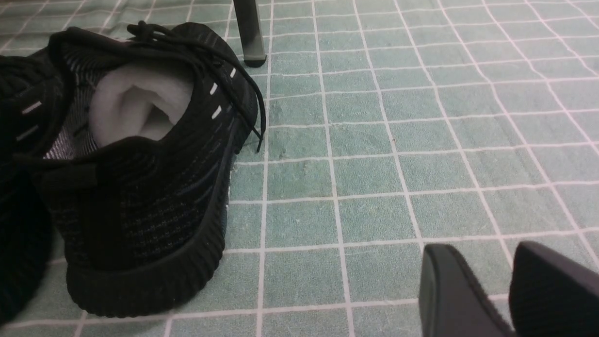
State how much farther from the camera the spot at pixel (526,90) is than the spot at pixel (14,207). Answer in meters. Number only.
0.127
